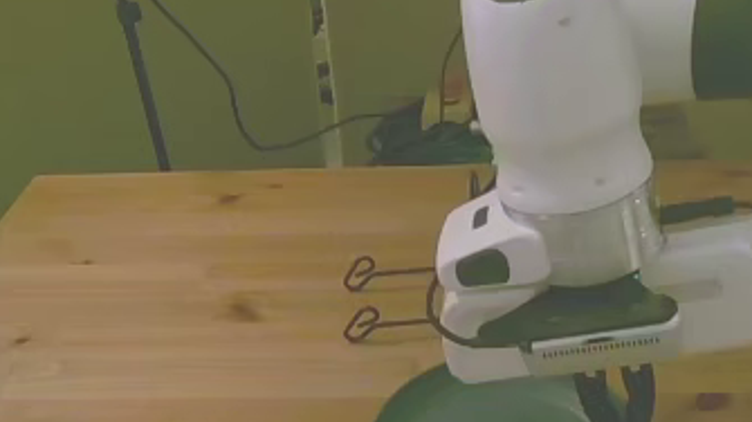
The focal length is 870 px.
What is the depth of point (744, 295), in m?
0.491
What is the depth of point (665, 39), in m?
0.473
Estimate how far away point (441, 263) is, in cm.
49.4
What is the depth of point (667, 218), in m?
0.487
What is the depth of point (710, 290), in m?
0.495
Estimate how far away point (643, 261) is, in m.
0.473
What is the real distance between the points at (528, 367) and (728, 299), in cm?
12.5
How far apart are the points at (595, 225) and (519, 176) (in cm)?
4.7
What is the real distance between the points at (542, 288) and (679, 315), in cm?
8.0
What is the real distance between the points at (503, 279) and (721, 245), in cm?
12.1
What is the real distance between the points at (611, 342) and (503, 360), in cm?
6.6
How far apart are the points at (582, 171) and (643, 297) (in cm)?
10.3
